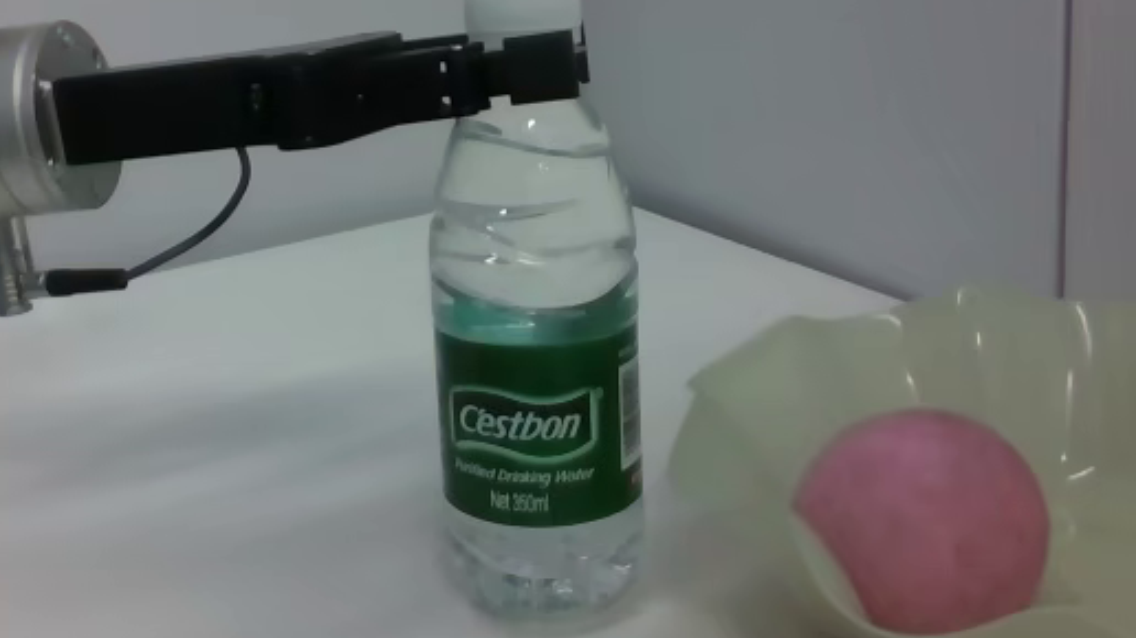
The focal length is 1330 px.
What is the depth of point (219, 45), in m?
0.779
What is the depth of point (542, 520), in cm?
36.8
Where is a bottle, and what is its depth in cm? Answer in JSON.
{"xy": [531, 227], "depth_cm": 34.9}
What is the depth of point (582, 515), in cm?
37.0
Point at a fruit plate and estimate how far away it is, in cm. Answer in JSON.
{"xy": [1031, 368], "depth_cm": 43.9}
